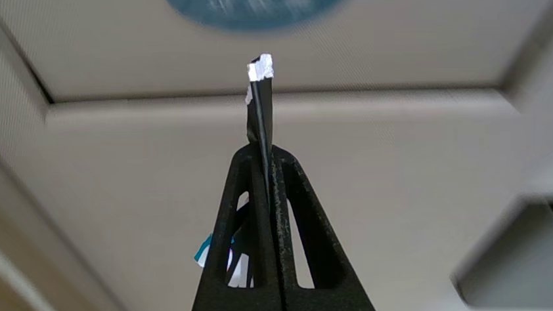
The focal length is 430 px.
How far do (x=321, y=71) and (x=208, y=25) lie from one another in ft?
0.233

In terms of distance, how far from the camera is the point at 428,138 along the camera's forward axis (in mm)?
288

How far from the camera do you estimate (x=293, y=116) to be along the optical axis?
0.264m

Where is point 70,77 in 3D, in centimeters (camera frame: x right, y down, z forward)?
(-11.9, -4.5, 23.8)

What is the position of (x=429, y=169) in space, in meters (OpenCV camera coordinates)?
(0.106, 0.010, 0.314)

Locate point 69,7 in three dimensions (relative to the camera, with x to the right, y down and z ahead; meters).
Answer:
(-0.102, -0.073, 0.203)

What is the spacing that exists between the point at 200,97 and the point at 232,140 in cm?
3.3

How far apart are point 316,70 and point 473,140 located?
11.7 centimetres

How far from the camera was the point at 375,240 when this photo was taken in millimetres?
390

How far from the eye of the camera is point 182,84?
25.1cm

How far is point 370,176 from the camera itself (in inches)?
12.40

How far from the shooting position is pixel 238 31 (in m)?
0.224

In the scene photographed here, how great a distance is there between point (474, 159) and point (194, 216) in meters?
0.208

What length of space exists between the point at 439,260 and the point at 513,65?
0.755 feet

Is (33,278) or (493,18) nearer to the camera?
(493,18)

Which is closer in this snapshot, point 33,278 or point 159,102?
point 159,102

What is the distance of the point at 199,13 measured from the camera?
8.37 inches

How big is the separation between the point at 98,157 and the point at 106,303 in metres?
0.251

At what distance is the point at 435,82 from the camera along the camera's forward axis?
0.268 m

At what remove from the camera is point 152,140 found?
0.267 meters

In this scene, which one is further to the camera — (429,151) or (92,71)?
(429,151)
